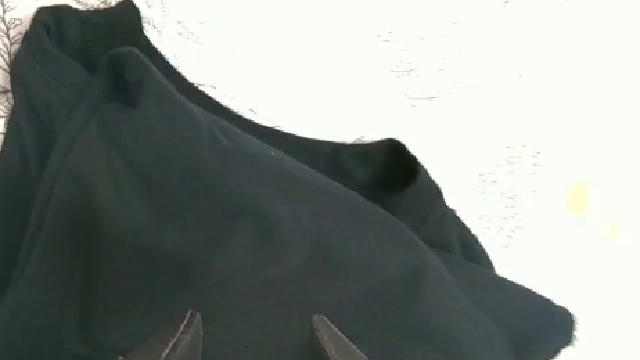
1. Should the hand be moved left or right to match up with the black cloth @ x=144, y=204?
My answer: left.
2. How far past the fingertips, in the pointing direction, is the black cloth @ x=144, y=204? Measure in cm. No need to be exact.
7 cm from the fingertips.
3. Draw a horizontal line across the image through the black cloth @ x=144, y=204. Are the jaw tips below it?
Yes.
